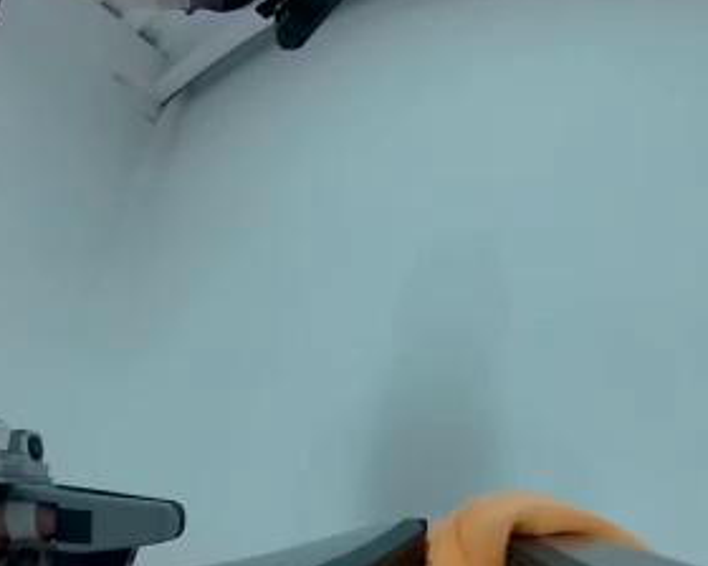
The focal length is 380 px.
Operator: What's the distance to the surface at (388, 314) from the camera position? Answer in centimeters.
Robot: 77.3
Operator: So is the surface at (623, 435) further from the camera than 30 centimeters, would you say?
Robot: Yes.
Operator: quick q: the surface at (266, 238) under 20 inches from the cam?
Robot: No.
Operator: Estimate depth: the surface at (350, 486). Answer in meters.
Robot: 0.684
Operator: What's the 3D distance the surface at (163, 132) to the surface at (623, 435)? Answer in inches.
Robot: 85.7
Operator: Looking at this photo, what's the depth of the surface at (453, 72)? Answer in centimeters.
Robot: 94.4
